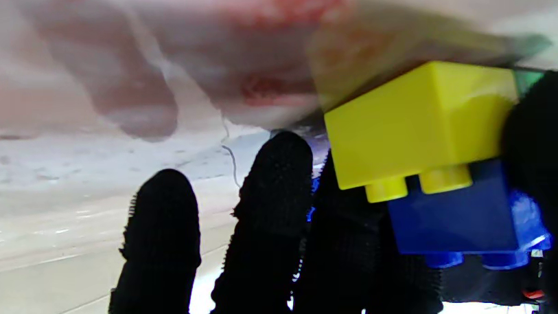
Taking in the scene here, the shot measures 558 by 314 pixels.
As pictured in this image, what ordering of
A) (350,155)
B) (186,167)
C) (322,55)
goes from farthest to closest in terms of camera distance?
(186,167)
(350,155)
(322,55)

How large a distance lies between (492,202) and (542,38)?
1.41 inches

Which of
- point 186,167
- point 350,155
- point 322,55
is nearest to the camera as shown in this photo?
point 322,55

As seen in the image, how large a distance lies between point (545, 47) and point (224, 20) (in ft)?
0.25

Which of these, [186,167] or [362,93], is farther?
[186,167]

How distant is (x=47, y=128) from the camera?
6.8 centimetres

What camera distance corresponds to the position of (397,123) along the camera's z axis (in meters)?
0.08

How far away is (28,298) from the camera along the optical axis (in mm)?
380

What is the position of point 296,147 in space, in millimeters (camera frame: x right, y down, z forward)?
(5, -2, 93)

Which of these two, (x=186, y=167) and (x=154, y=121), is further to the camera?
(x=186, y=167)

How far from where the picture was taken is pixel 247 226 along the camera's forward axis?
91 millimetres

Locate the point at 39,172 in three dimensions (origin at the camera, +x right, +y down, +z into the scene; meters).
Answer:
(-0.055, 0.004, 0.090)

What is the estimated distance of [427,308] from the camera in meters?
0.10

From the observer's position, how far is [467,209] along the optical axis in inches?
3.06

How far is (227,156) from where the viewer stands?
11.5cm

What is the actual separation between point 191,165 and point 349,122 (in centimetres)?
5.4

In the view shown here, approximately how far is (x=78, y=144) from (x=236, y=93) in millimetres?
35

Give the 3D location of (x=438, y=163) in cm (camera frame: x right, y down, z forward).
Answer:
(3.1, 0.1, 7.2)

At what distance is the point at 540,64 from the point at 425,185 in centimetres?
5.1

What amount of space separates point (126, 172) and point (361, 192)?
0.213ft

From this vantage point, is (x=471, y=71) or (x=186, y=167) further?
(x=186, y=167)

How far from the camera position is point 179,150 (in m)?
0.10

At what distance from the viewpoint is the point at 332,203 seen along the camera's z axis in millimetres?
100
